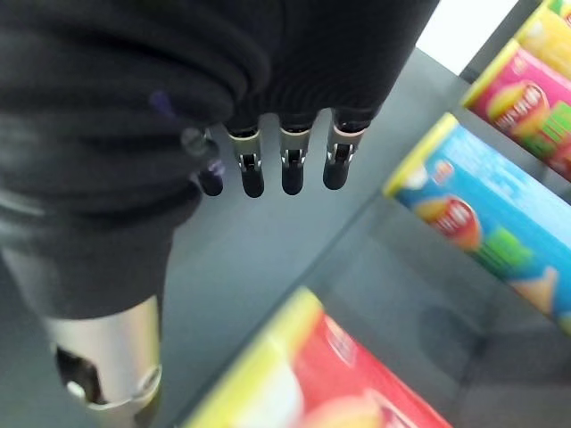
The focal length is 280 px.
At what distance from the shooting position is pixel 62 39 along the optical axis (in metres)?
0.038

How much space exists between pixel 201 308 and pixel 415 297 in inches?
9.85

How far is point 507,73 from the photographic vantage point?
0.277m

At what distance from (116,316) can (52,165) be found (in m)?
0.037

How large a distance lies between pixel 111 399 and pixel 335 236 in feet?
1.016

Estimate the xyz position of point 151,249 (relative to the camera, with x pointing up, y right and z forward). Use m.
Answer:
(-0.005, -0.027, 0.064)

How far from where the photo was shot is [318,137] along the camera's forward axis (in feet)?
1.368

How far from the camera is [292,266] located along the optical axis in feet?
1.071

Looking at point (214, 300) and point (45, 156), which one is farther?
point (214, 300)

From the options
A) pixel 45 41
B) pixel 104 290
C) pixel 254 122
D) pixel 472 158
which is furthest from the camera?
pixel 472 158

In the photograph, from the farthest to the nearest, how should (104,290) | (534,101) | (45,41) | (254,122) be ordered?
(534,101)
(254,122)
(104,290)
(45,41)

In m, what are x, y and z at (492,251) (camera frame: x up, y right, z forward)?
(-0.017, 0.164, 0.210)

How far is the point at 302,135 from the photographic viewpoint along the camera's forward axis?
0.422ft

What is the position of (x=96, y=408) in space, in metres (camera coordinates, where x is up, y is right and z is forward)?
(-0.046, -0.045, 0.073)

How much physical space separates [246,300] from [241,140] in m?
0.207

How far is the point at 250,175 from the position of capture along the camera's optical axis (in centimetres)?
15.4

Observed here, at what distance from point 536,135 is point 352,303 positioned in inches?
10.13

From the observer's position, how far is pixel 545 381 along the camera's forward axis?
0.761 feet

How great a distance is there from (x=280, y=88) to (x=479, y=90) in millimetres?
334

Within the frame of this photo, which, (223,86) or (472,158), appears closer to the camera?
(223,86)

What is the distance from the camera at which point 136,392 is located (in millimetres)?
76

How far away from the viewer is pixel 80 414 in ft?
0.774
